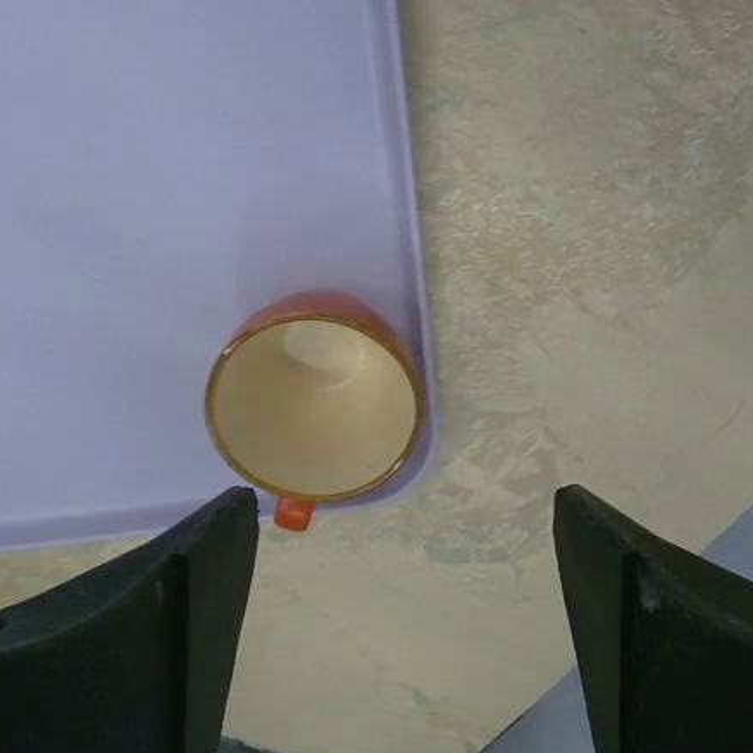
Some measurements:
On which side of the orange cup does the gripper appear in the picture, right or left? right
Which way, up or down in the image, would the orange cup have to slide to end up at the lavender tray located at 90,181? up
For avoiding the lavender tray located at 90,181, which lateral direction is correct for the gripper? right
